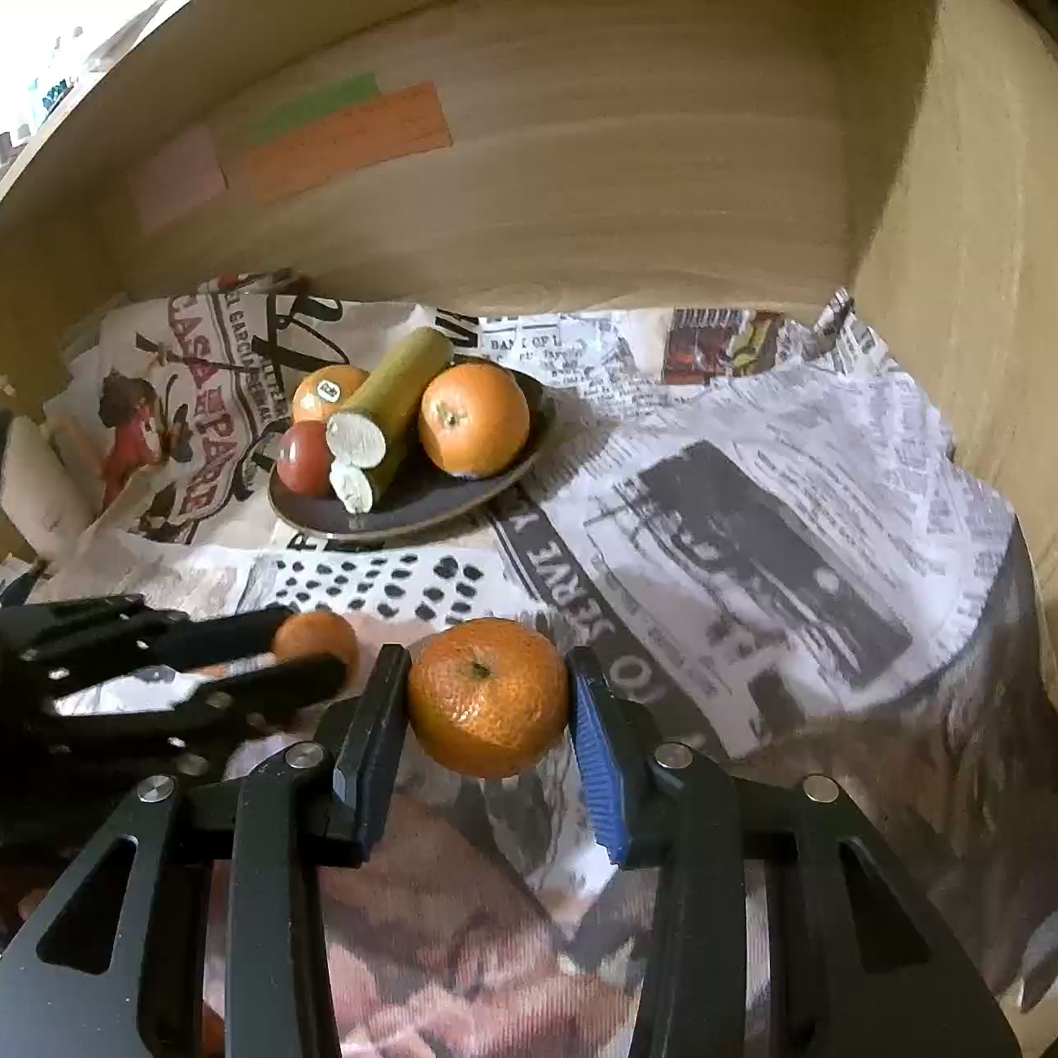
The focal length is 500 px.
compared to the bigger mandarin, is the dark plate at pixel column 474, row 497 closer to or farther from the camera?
farther
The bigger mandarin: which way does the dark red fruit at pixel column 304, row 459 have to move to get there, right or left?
right
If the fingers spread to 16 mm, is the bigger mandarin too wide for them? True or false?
true
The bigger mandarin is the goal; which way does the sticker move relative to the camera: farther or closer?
closer
